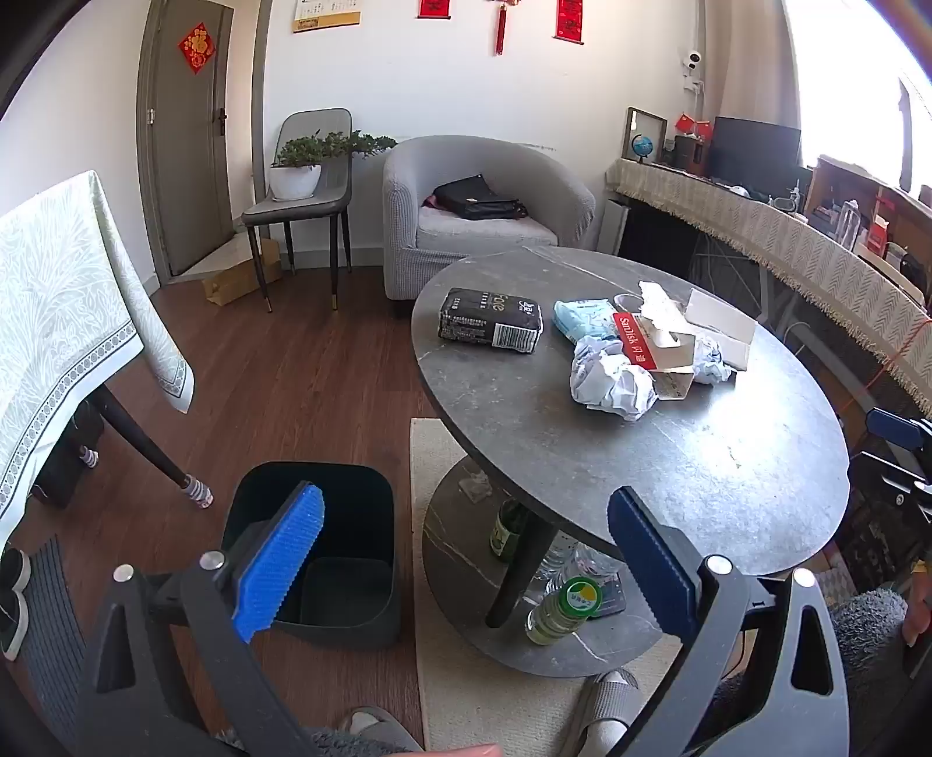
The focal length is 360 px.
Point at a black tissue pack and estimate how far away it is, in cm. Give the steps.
Position in the image: (491, 321)
Edges: (439, 310), (542, 328)
Size in pixels = √((542 - 439)² + (328 - 310)²) = 105 px
Real size ≈ 7.4 cm
Distance from the camera = focal length × real size / size in pixels = 360 × 7.4 / 105 = 25.4 cm
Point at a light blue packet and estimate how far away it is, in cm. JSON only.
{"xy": [583, 318], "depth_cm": 27.1}
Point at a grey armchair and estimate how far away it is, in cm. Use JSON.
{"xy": [476, 233], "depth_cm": 107.0}
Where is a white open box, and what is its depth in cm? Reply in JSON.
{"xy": [723, 332], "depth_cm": 26.5}
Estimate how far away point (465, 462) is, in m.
0.66
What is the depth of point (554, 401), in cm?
22.2
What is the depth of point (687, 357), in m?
0.21
